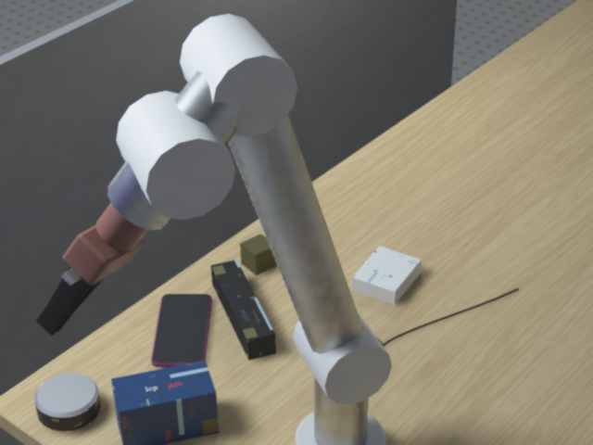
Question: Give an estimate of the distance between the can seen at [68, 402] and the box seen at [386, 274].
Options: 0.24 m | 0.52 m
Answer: 0.52 m

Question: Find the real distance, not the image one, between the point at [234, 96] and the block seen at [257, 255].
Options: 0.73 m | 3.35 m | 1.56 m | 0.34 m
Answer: 0.73 m

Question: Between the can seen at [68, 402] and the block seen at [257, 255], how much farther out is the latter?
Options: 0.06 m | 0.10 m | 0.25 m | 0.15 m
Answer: 0.25 m

